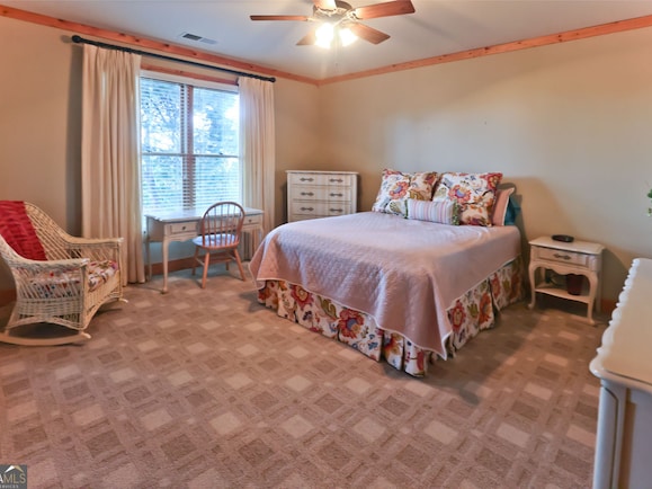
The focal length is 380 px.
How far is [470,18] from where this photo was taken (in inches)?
121

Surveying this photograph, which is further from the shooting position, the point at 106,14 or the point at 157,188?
the point at 157,188

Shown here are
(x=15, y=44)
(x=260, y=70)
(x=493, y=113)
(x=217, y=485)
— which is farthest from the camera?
(x=260, y=70)

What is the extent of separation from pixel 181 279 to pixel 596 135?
4.08 meters

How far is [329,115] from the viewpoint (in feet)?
17.5

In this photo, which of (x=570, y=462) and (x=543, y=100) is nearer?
(x=570, y=462)

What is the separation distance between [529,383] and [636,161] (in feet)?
7.03

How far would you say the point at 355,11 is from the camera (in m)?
2.55

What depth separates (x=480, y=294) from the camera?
114 inches

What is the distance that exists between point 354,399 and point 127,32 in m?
3.74

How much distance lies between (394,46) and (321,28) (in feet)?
3.90

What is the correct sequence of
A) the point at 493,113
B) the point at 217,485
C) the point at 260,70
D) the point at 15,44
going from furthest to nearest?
1. the point at 260,70
2. the point at 493,113
3. the point at 15,44
4. the point at 217,485

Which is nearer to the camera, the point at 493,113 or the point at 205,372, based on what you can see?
the point at 205,372

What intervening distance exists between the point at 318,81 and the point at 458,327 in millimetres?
4087

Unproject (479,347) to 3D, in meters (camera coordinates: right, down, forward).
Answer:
(1.06, 0.71, 2.66)

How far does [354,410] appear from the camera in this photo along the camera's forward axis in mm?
1949

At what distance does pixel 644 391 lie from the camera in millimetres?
751

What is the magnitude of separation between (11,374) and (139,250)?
1810mm

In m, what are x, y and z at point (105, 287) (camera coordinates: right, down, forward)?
(-1.69, 0.33, 2.85)

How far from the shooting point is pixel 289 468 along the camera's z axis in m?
1.57

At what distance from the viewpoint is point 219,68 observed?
4.26 metres

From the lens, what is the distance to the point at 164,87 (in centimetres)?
396

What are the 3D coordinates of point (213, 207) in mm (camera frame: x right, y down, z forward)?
(-1092, -354, 3642)
